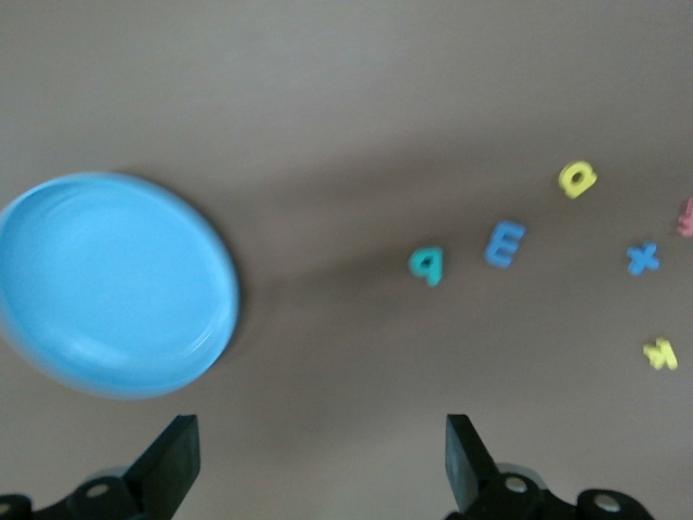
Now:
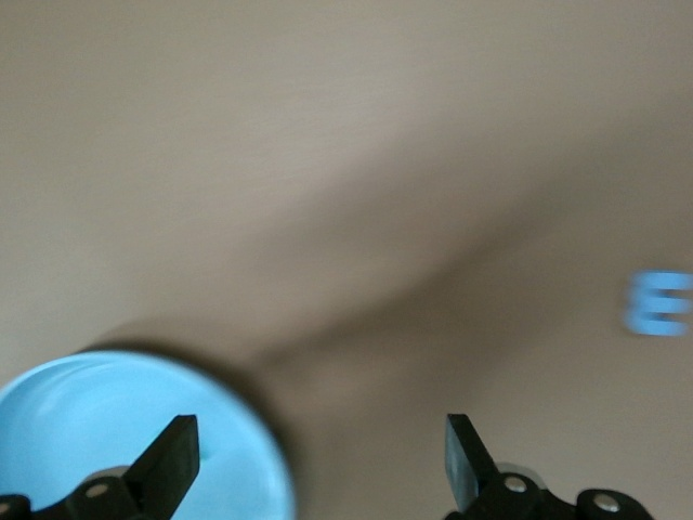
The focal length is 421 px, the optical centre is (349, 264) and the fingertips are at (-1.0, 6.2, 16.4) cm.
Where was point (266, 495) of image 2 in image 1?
[216, 323]
